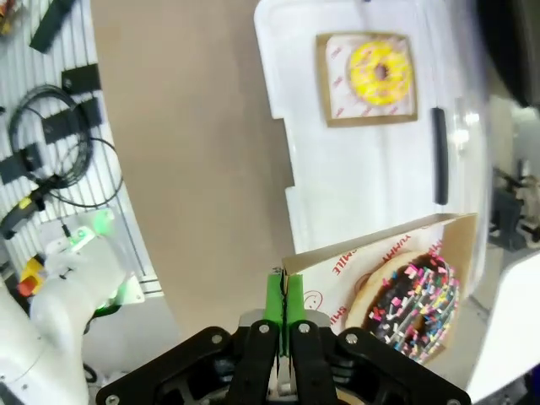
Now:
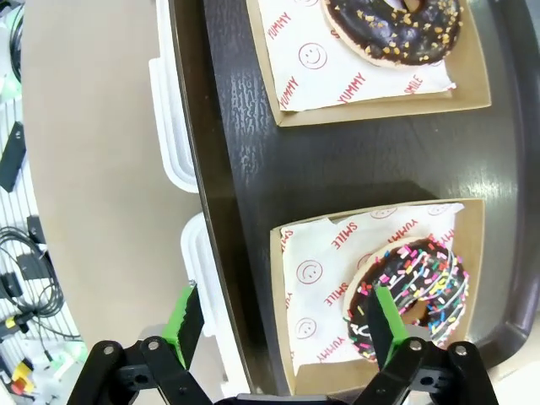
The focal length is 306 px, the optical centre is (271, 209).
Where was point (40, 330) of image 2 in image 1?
[59, 206]
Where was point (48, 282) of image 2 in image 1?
[76, 140]
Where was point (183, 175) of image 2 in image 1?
out of view
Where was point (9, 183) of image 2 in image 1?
[44, 44]
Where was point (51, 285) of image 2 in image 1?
[79, 144]
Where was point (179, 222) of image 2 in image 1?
[247, 11]
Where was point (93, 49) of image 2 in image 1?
out of view
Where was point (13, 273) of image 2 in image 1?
[34, 144]
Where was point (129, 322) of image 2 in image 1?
[181, 125]
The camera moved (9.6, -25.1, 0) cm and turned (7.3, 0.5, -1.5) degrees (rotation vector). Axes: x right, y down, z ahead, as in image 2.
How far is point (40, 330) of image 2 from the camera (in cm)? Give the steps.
Same point in image 1: (59, 206)
Lens distortion: too large to triangulate
Estimated depth: about 57.1 cm
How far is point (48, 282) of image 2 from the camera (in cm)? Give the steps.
Same point in image 1: (76, 140)
Lens distortion: too large to triangulate
Estimated depth: about 55.0 cm
